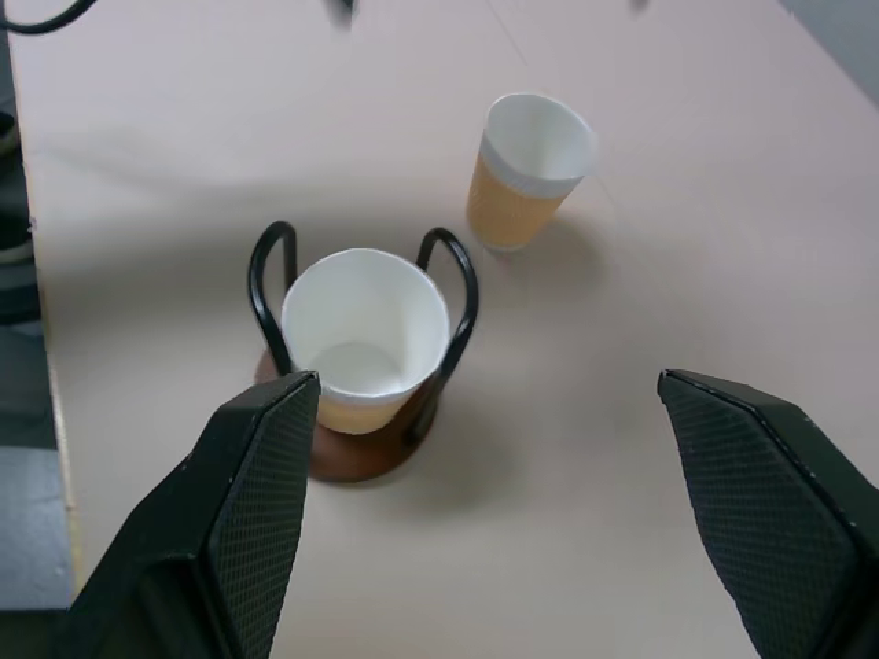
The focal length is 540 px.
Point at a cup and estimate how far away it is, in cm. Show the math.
Position in the image: (539, 150)
Edges: (513, 250), (550, 100)
Apparent size = √((550 - 513)² + (250 - 100)²) = 154 px
True size ≈ 10.0 cm
Distance = focal length · true size / apparent size = 540 · 10.0 / 154 = 35.1 cm
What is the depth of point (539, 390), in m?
0.341
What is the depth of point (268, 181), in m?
0.372
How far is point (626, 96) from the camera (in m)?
0.487
